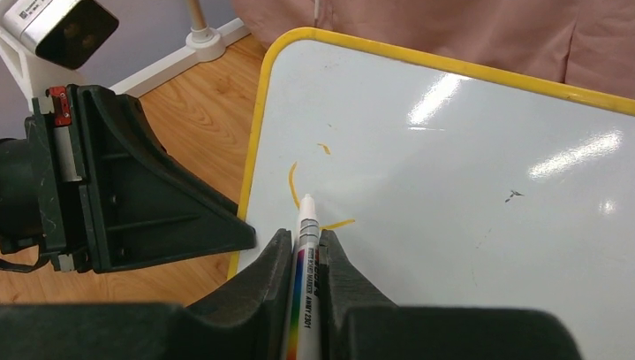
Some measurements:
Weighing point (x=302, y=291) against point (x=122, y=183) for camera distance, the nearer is point (x=302, y=291).
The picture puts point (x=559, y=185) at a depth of 16 centimeters.
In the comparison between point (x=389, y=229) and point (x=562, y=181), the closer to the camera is point (x=562, y=181).
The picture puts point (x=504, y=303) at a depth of 18 centimeters.
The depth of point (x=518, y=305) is 18 centimeters.
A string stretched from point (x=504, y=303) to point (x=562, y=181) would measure 6 centimeters.
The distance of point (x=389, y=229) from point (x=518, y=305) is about 7 centimeters.
